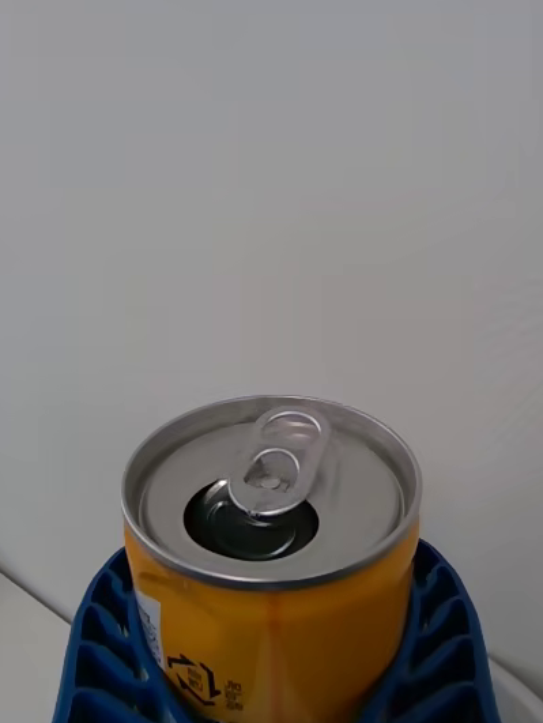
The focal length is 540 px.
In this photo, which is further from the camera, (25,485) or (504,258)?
(25,485)

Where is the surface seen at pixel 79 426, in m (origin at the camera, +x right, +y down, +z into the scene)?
(-0.126, 0.043, 0.352)

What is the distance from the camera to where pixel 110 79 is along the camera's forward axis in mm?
211

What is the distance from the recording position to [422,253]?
172mm

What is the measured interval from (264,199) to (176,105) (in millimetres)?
49

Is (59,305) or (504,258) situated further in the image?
(59,305)

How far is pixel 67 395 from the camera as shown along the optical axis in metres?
0.34

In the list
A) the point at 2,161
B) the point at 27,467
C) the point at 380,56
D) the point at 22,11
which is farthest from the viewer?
the point at 27,467

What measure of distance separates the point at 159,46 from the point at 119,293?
11.5cm

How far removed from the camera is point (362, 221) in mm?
177

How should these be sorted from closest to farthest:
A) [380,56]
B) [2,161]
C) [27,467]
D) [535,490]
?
[380,56] → [535,490] → [2,161] → [27,467]

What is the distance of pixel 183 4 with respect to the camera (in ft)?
0.59

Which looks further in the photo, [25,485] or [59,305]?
[25,485]

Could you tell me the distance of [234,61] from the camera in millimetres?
177

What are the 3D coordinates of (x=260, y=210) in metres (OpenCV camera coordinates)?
(-0.004, -0.055, 0.197)

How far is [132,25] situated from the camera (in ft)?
0.64

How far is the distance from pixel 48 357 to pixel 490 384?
0.27m

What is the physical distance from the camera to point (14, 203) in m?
0.29

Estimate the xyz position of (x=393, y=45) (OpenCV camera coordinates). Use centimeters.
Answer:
(3.4, -8.9, 14.9)

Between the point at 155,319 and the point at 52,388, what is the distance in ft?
0.44

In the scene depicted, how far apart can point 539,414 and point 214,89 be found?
155 millimetres

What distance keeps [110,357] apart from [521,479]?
21.1cm

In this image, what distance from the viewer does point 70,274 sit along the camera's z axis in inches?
11.19
